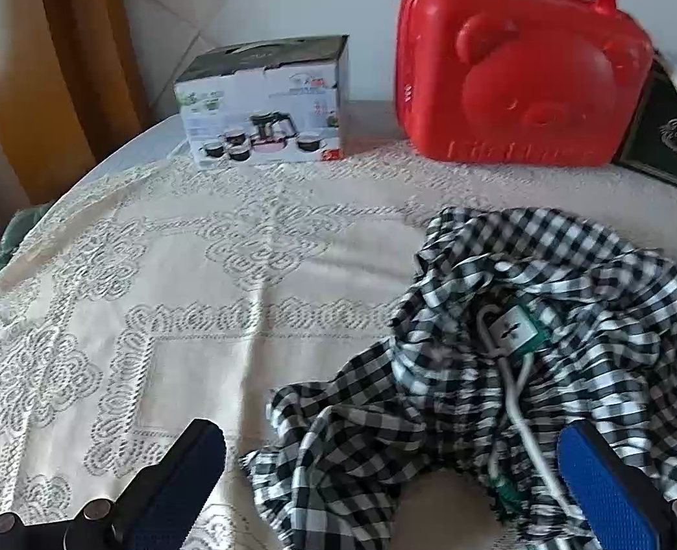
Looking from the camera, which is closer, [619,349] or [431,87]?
[619,349]

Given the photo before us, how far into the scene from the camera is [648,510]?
0.170 ft

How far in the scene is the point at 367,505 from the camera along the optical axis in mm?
188

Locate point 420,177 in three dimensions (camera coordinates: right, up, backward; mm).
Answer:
(91, 111, -439)

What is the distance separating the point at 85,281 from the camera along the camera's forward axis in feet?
1.285

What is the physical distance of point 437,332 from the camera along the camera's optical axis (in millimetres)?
232

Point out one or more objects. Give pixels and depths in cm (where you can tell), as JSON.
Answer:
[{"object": "red bear-face case", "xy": [514, 60], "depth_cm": 31.6}, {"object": "crumpled black-and-white checked garment", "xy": [546, 360], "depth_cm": 22.3}, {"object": "white drawstring", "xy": [537, 454], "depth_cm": 17.3}, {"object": "tea-set box", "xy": [267, 112], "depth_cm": 41.5}, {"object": "lace-covered table", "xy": [157, 306]}]

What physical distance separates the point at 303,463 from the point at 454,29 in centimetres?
35.7

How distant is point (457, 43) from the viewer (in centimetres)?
31.1

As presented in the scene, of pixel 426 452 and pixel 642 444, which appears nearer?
pixel 642 444

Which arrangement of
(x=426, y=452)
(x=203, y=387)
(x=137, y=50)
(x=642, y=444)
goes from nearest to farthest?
1. (x=642, y=444)
2. (x=426, y=452)
3. (x=203, y=387)
4. (x=137, y=50)

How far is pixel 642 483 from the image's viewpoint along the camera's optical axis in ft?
0.199

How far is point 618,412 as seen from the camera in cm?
17.5

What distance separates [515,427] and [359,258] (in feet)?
0.715

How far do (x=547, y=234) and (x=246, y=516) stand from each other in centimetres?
30.2

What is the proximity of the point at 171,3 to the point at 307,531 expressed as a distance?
803mm

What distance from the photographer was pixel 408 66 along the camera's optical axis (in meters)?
0.370

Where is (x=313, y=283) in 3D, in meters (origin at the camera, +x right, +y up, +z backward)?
(-0.022, -0.007, -0.355)
